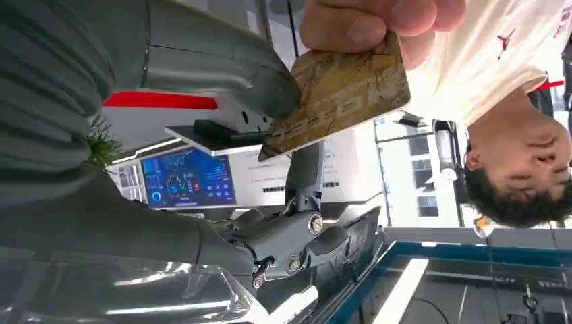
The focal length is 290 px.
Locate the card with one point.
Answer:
(340,95)

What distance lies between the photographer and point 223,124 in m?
1.11
